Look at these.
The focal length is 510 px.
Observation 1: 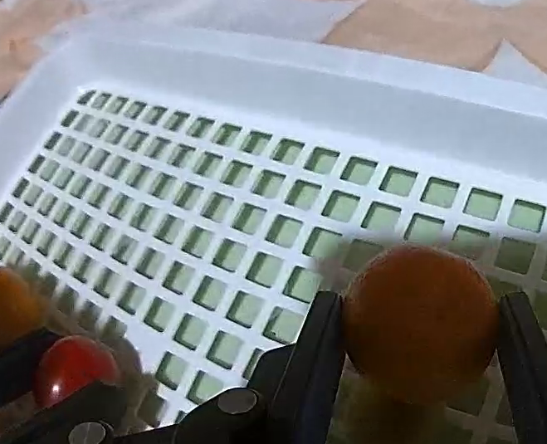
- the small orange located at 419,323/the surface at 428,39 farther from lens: the surface at 428,39
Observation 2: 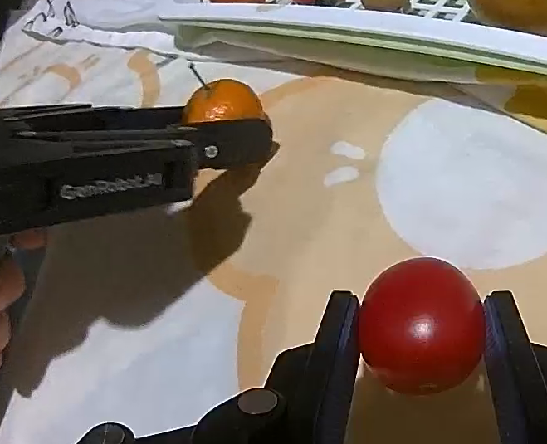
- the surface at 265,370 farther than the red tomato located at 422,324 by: 2.6 inches
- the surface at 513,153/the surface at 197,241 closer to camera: the surface at 513,153
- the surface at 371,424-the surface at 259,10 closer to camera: the surface at 371,424
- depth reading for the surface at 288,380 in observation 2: 3.6 inches
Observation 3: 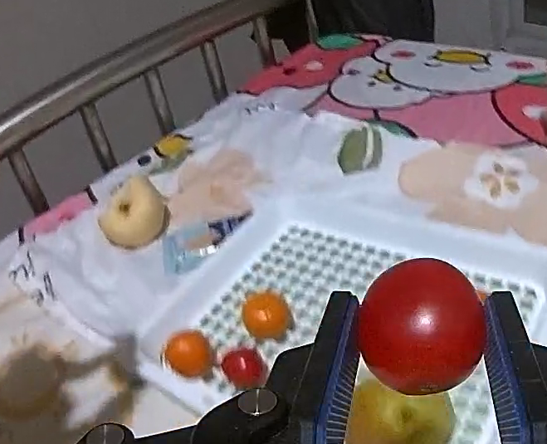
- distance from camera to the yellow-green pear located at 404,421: 10.5 inches
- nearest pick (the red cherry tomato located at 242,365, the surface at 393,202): the red cherry tomato located at 242,365
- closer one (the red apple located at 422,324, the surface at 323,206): the red apple located at 422,324
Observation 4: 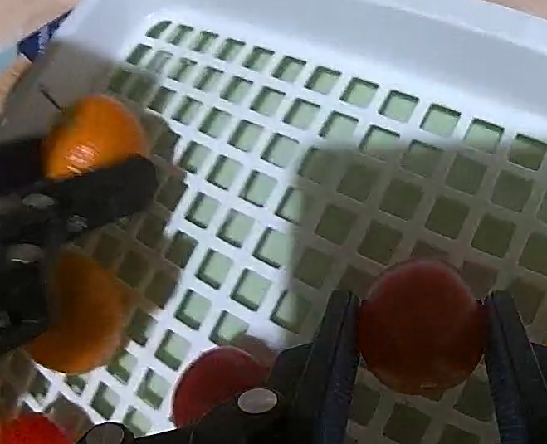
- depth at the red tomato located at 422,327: 4.0 inches
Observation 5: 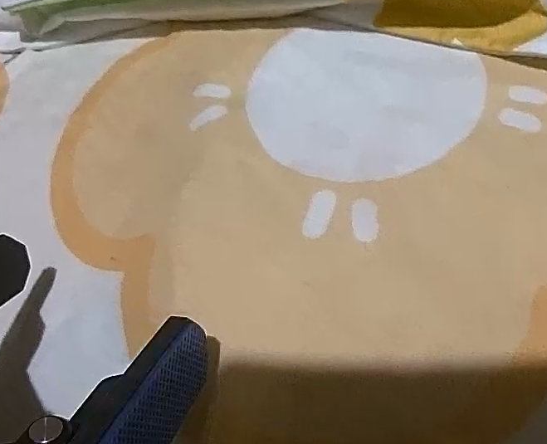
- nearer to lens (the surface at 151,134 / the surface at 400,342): the surface at 400,342
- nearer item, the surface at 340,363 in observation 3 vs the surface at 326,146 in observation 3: the surface at 340,363 in observation 3
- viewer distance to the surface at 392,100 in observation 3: 29.8 inches
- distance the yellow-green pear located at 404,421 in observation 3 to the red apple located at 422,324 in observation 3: 7.5 inches
